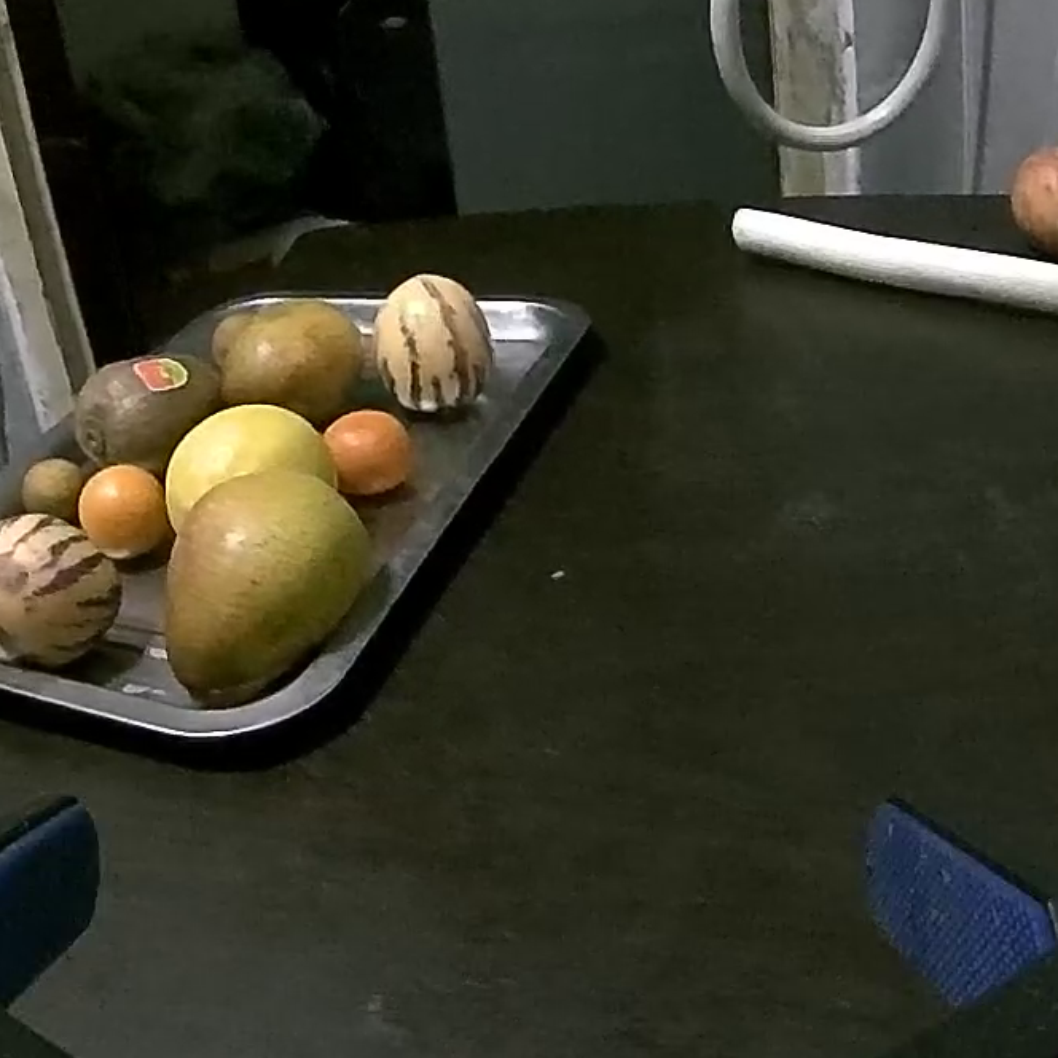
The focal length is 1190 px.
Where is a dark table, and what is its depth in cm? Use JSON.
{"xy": [869, 615], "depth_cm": 34.6}
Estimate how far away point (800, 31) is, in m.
0.886
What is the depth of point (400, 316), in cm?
47.4
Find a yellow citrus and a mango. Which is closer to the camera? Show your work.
Yellow citrus: pixel (250, 453), depth ≈ 38.0 cm
Mango: pixel (266, 583), depth ≈ 32.9 cm
Compare the depths: 32.9 < 38.0
Answer: mango
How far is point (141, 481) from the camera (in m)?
0.419
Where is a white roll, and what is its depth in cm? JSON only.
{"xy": [972, 270], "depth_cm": 51.9}
